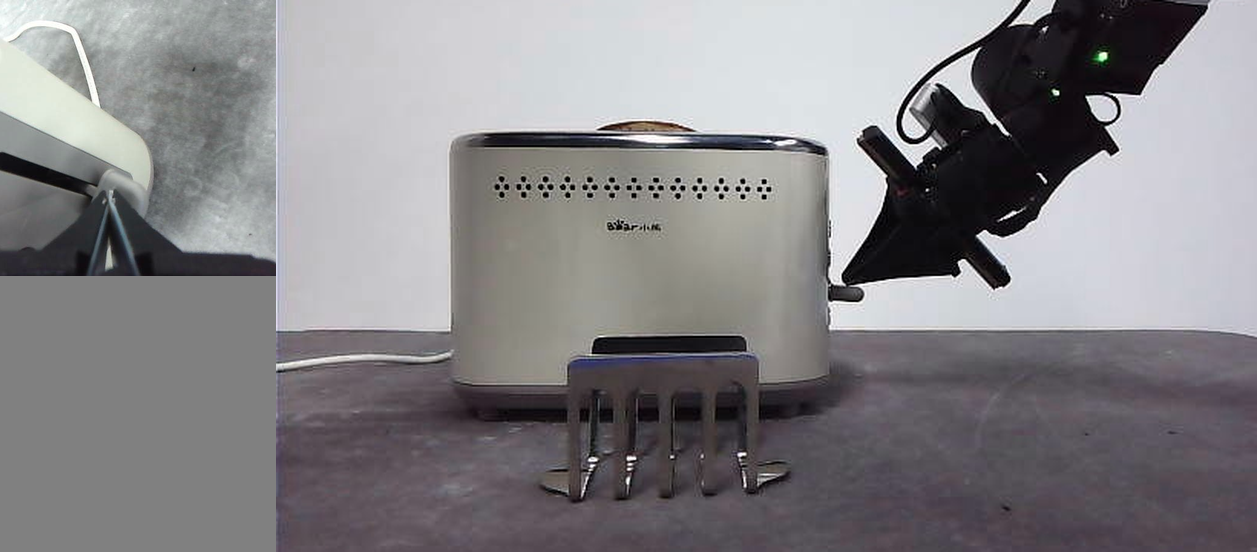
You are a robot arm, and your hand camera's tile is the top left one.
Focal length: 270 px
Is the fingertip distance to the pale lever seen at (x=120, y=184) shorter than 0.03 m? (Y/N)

Y

